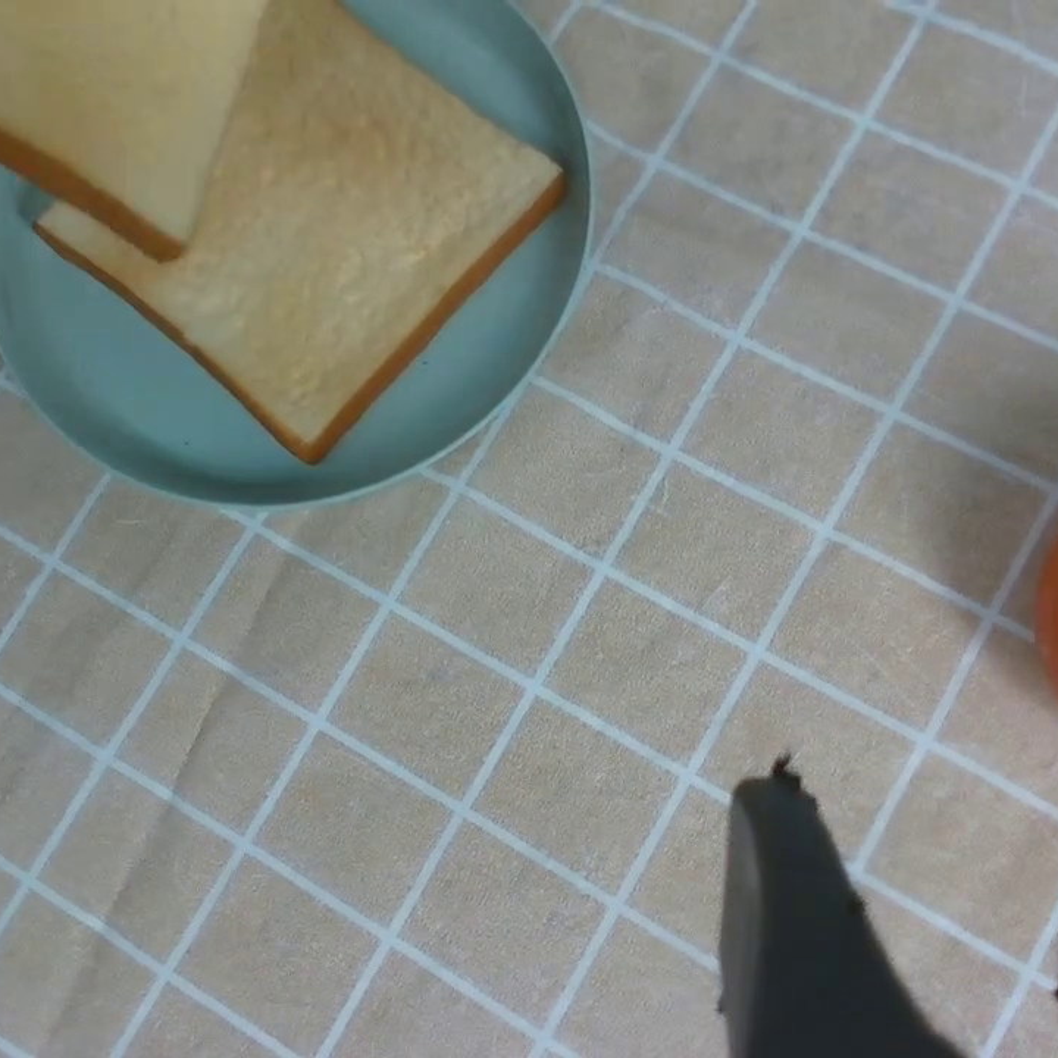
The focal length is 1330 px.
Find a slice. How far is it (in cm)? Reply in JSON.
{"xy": [375, 196], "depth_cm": 37.8}
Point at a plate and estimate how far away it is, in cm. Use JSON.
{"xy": [108, 376], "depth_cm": 41.6}
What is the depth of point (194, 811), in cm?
38.4
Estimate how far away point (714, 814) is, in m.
0.36
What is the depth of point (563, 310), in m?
0.39
